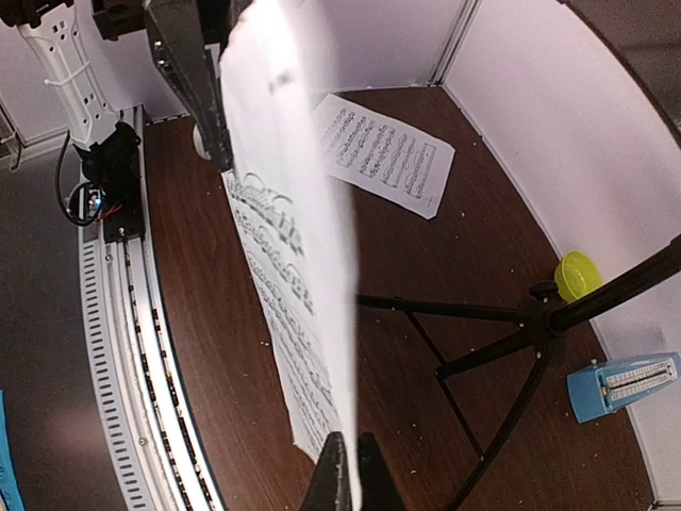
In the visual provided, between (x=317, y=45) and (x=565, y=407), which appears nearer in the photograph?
(x=565, y=407)

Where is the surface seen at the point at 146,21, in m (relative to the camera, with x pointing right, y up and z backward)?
(-0.077, 0.089, -0.105)

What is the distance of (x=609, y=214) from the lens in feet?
1.791

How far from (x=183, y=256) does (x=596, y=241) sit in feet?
2.399

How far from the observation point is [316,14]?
58.7cm

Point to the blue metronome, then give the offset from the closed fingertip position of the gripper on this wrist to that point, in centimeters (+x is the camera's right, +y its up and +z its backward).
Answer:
[623,386], offset (43.8, -15.8, -33.6)

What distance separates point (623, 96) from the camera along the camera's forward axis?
45.3 centimetres

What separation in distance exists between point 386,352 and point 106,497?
1.461 feet

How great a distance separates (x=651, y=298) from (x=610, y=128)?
316 millimetres

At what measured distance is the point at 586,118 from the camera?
21.05 inches

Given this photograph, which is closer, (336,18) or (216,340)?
(216,340)

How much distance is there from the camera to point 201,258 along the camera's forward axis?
0.507 m

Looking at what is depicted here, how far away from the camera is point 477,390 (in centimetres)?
49.6

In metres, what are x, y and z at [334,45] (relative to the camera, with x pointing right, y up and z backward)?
(-0.023, 0.431, -0.666)

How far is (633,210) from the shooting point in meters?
0.496

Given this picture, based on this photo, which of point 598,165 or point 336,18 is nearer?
point 598,165

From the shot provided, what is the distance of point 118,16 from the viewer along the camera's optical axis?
0.359 ft

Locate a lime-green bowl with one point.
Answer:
(575,275)

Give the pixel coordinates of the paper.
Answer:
[288,235]

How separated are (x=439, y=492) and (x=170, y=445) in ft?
1.205
